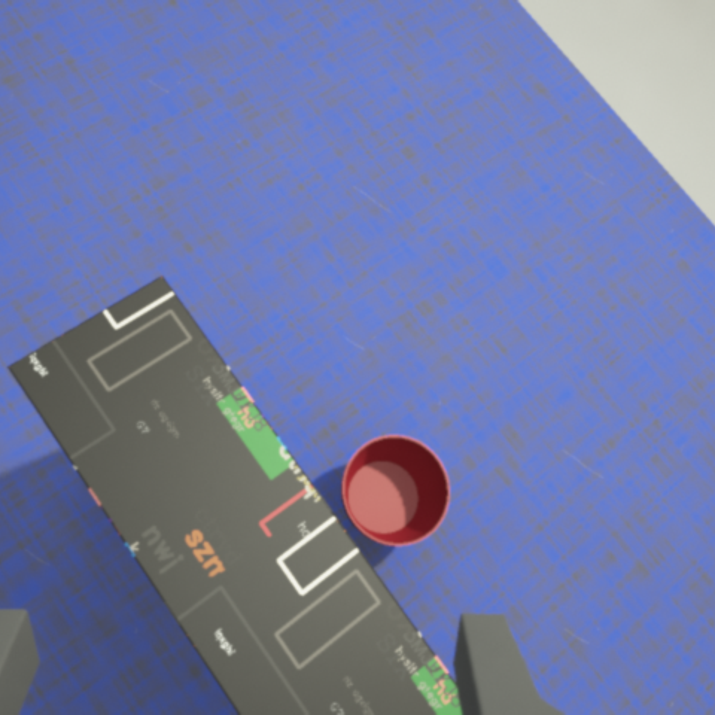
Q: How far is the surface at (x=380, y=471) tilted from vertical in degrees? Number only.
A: 90
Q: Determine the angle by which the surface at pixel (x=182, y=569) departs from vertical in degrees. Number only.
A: 90
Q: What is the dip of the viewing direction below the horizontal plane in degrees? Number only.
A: 70
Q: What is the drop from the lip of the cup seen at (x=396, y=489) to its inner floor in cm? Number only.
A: 3
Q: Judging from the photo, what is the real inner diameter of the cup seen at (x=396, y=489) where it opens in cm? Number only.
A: 5
